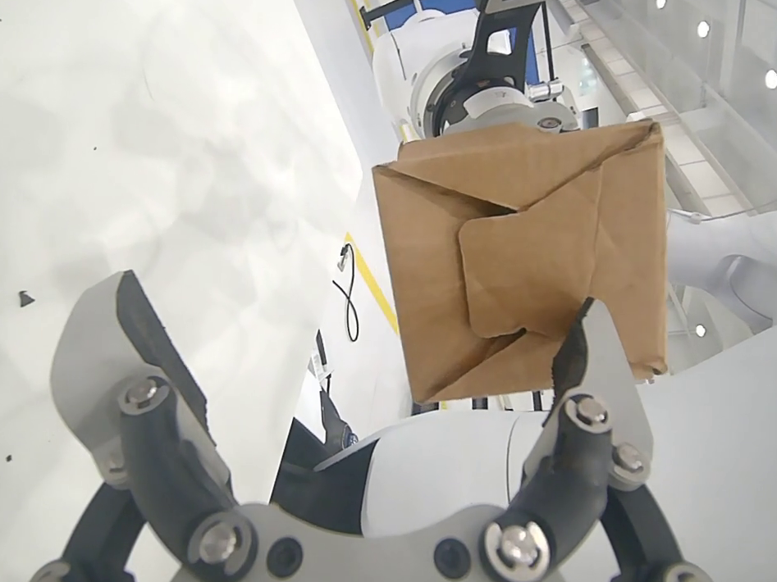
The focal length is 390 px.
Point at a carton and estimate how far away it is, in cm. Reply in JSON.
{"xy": [529, 211], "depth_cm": 11.8}
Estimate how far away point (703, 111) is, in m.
4.863
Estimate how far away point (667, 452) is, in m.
0.332
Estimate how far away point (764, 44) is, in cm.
387.8
